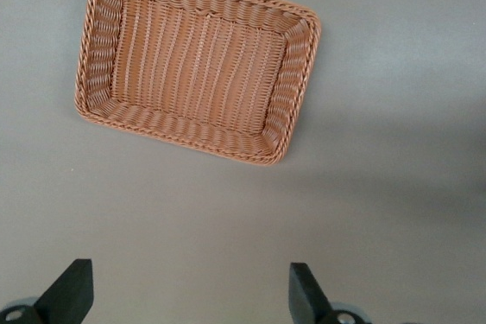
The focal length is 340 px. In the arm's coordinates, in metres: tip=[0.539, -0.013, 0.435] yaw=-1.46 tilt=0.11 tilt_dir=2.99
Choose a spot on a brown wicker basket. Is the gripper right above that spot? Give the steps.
Brown wicker basket: at (197, 63)
Going straight down, the gripper lands at: (212, 146)
Error right in the image ≈ -0.024 m
Error up in the image ≈ 0.134 m
Image right, in the arm's axes = (cos(yaw), sin(yaw)) = (cos(-1.46), sin(-1.46)) = (0.111, -0.994)
Image up, in the arm's axes = (-sin(yaw), cos(yaw)) = (0.994, 0.111)
Move = error right × image right + error up × image up = -0.024 × (0.111, -0.994) + 0.134 × (0.994, 0.111) = (0.131, 0.039) m
Target = tip + move = (0.539, -0.013) + (0.131, 0.039) = (0.670, 0.026) m
Distance to move = √(0.131² + 0.039²) = 0.137 m
Lined up (within 0.02 m)? 0.137 ≥ 0.02, so no
